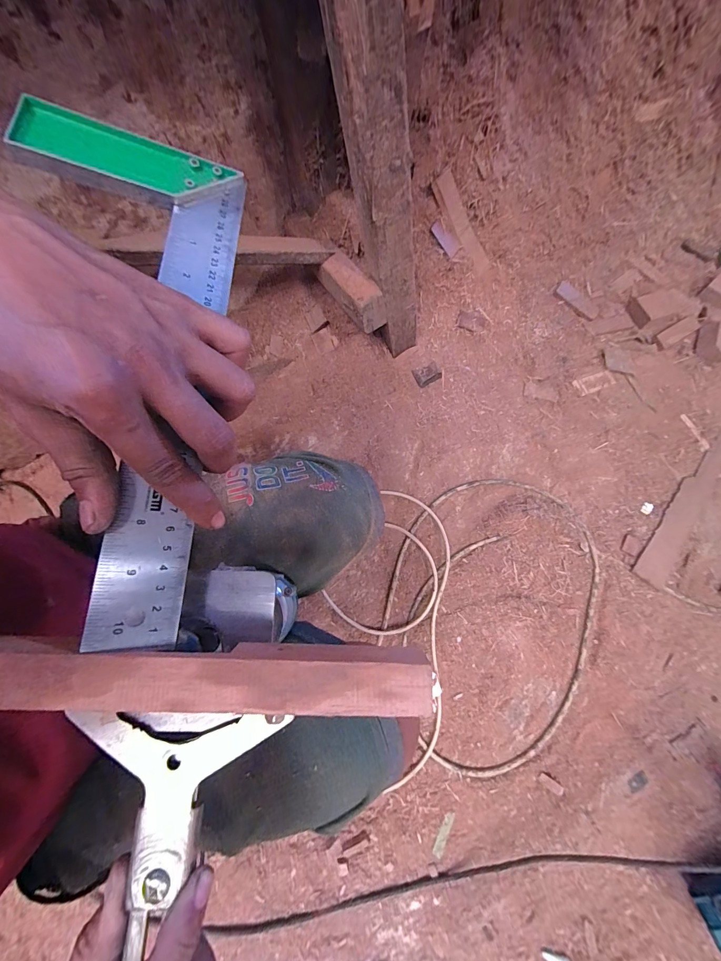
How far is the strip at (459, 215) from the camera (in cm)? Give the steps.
Edge pixels: (438, 175), (481, 275)
Physical size ≈ 22.1 cm
Apparent size = √((481 − 438)² + (275 − 175)²) = 109 px
Focal length ≈ 350 px
Distance from the camera = focal length × physical size / apparent size = 350 × 22.1 / 109 = 71.0 cm
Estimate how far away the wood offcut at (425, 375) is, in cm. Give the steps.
Edge pixels: (414, 380), (441, 369)
Physical size ≈ 6.0 cm
Apparent size = √((441 − 414)² + (380 − 369)²) = 29 px
Distance from the camera = focal length × physical size / apparent size = 350 × 6.0 / 29 = 72.4 cm
